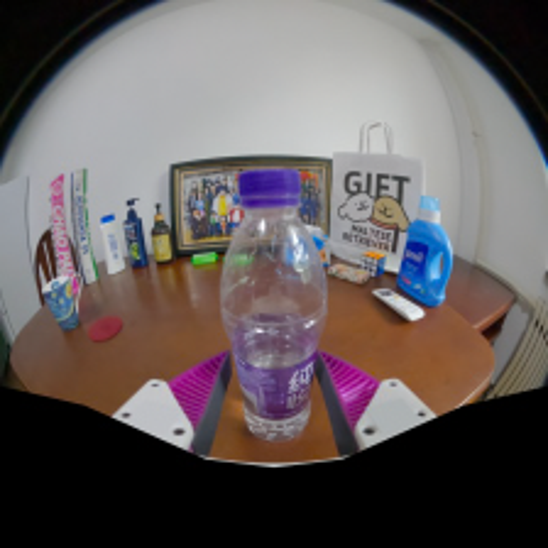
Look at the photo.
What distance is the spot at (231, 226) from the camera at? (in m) Roughly 0.728m from the viewpoint.
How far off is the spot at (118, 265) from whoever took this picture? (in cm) Looks like 59.2cm.
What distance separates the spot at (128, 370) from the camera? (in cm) 23.4cm from the camera.
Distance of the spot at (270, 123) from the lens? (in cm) 68.3cm or so.
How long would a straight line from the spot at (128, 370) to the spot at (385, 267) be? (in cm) About 64.8cm apart.
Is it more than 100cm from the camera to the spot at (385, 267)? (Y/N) N
